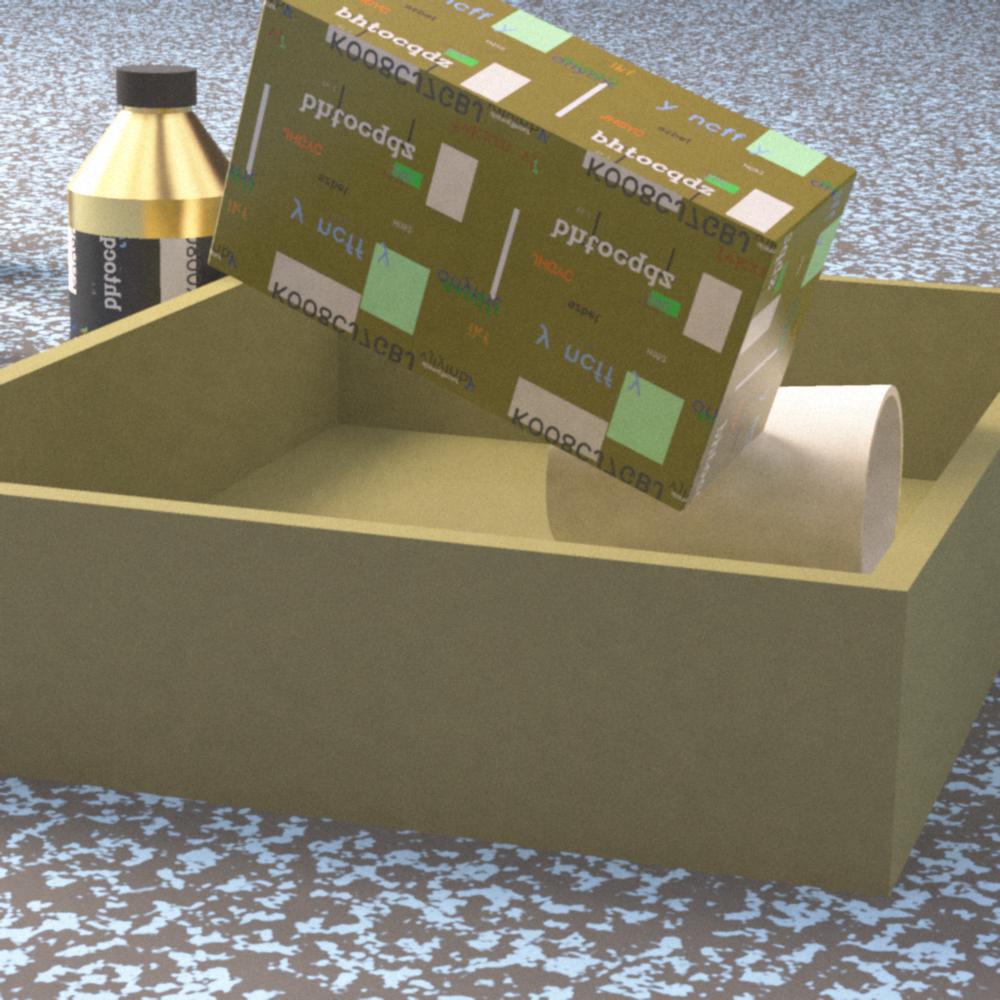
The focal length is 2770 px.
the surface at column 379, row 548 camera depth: 66.9 cm.
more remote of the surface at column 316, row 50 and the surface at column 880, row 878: The surface at column 316, row 50.
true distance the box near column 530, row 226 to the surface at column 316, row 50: 8.0 cm.
